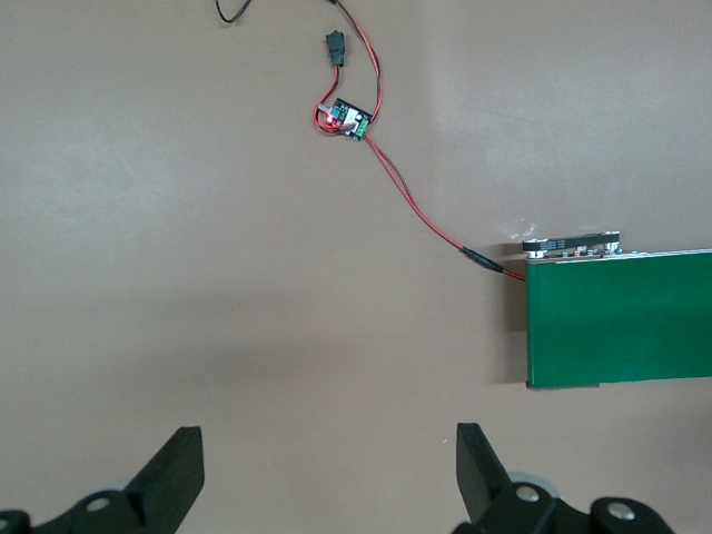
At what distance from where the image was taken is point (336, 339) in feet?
1.90

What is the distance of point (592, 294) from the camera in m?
0.49

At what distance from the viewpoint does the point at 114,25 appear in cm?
53.0

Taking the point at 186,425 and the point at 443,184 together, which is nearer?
the point at 443,184

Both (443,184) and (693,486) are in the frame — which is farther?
(693,486)

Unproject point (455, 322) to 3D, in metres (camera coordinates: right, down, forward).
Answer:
(0.127, 0.066, 0.571)

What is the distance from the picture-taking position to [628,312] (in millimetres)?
489

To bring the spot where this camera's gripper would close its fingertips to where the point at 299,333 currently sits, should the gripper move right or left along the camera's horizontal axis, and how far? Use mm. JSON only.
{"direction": "left", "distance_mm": 70}

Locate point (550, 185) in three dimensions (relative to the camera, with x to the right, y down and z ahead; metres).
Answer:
(0.240, -0.109, 0.541)

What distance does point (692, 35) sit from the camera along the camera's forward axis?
1.674ft

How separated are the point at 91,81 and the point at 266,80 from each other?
22.3 cm

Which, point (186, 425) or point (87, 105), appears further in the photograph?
point (186, 425)

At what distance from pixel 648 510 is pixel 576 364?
0.45m

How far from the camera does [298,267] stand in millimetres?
567

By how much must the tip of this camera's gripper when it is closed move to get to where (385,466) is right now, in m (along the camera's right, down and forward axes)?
(0.047, 0.212, 0.440)

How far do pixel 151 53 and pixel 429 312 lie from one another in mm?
481

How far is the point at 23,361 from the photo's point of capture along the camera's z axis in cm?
59.9

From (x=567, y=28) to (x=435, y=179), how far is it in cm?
23.7

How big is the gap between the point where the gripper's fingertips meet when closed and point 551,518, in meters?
0.09

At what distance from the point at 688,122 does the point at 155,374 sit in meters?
0.76

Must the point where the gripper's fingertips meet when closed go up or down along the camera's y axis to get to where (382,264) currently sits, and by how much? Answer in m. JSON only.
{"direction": "up", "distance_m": 0.072}

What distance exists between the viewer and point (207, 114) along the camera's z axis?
1.780ft

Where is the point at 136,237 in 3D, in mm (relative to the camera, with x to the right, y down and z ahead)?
(-296, -46, 569)

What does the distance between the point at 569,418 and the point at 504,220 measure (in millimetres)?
287

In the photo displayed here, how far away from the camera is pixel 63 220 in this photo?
22.39 inches

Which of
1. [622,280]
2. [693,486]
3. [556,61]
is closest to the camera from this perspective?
[622,280]

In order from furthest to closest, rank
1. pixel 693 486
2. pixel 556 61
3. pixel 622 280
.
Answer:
pixel 693 486
pixel 556 61
pixel 622 280
